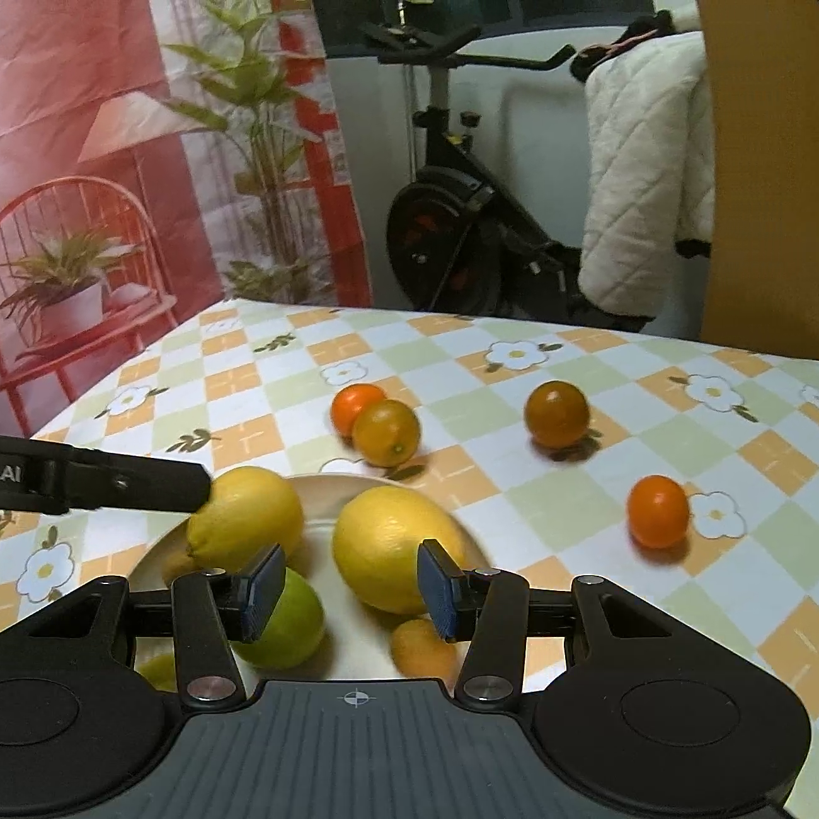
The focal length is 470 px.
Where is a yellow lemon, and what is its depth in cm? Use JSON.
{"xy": [380, 530], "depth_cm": 19.7}
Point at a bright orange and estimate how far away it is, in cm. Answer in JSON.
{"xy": [353, 399], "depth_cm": 32.5}
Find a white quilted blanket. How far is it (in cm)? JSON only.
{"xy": [647, 101], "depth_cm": 45.6}
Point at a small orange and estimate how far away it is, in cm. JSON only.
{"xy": [657, 501], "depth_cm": 20.2}
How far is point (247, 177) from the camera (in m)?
0.92
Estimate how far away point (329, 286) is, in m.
1.15
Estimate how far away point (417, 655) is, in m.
0.18
